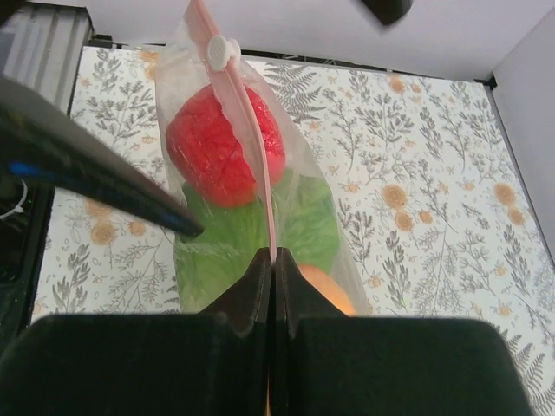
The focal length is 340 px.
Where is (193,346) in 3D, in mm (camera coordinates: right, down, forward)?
(-8, 13, 32)

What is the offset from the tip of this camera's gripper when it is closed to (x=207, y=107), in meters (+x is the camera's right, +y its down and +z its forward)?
(-0.036, -0.075, 0.034)

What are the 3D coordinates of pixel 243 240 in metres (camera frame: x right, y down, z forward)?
(-0.019, 0.016, 0.186)

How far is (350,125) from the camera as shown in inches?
21.53

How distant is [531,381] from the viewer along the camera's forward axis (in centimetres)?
44.0

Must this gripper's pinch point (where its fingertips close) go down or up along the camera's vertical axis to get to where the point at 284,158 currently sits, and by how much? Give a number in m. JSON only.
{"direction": "up", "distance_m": 0.050}

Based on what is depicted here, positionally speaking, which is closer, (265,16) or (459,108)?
(265,16)

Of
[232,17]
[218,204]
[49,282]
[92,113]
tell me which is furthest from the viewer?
[232,17]

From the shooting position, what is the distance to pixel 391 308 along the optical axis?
1.450 ft

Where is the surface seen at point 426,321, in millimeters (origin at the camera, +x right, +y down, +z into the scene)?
(15, 11, 34)

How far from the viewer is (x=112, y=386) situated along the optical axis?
3.0 cm

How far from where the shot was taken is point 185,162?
189 millimetres

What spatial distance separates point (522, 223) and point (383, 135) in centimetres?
26.1

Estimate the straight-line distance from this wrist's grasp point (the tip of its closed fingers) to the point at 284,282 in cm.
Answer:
4.8

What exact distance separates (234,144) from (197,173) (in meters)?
0.027

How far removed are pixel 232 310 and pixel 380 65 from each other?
2.270 feet

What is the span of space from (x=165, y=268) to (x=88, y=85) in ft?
0.964

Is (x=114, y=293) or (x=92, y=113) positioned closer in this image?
(x=114, y=293)

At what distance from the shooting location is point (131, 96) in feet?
1.607

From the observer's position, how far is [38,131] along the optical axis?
6.1 centimetres

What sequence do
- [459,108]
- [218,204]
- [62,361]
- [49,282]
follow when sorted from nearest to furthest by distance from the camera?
[62,361] → [218,204] → [49,282] → [459,108]

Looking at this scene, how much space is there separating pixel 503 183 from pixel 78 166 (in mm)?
647

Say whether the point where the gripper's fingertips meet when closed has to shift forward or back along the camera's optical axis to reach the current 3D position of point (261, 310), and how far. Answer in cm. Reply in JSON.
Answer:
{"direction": "back", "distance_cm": 6.8}

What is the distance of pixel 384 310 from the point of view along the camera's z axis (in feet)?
1.441

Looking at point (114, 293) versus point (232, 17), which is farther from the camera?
point (232, 17)

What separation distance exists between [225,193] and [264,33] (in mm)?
505

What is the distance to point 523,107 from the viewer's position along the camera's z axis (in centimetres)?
60.1
